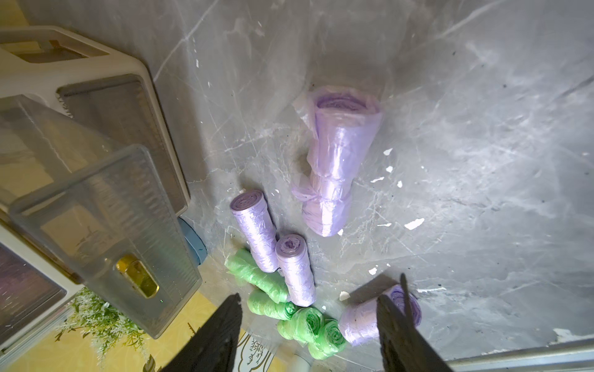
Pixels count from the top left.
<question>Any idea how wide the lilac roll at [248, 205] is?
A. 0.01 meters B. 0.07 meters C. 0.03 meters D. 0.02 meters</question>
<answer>C. 0.03 meters</answer>
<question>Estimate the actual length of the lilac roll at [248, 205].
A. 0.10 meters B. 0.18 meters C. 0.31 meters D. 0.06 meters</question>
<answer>A. 0.10 meters</answer>
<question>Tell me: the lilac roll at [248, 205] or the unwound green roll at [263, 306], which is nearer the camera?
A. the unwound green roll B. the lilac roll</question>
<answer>B. the lilac roll</answer>
